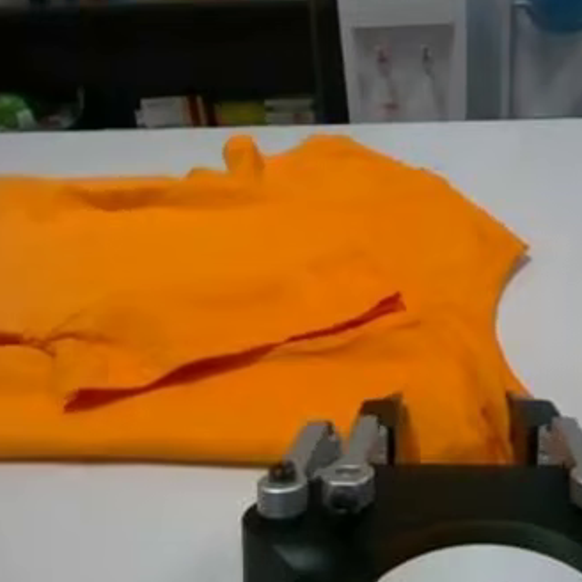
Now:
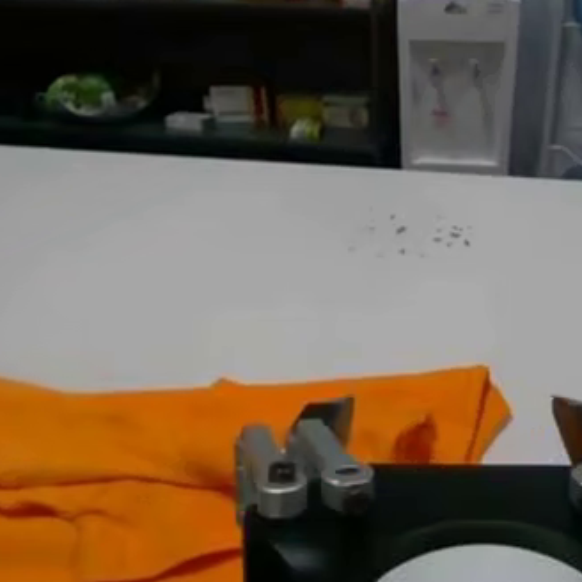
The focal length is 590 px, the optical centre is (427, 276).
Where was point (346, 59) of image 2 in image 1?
[287, 61]
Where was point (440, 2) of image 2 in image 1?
out of view
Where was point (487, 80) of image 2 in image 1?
[437, 66]
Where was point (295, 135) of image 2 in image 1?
hidden
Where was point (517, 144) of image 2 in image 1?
hidden
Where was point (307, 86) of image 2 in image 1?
[247, 92]
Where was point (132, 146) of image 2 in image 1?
hidden
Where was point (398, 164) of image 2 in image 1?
hidden
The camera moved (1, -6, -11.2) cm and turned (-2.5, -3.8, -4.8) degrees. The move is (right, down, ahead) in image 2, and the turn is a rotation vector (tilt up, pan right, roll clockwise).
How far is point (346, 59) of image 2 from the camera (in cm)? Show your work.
Same point in image 1: (287, 61)
Lens distortion: small
Without the rotation = (287, 61) rotated by (2.5, 3.8, 4.8) degrees = (345, 25)
Disparity in y = 25 - 59 = -34 px
Pixels from centre = 25 - 276 = -251 px
Depth = (focal length · move down - pixels from centre · move ahead) / disparity = (590 · (-6) - (-251) · (-11.2)) / (-34) = (-3540 - 2811.2) / (-34) = -6351.2 / (-34) = 186.8 cm
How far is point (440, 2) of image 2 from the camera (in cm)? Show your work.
Same point in image 1: out of view, so can't triangulate
Estimated depth ≈ 138.5 cm
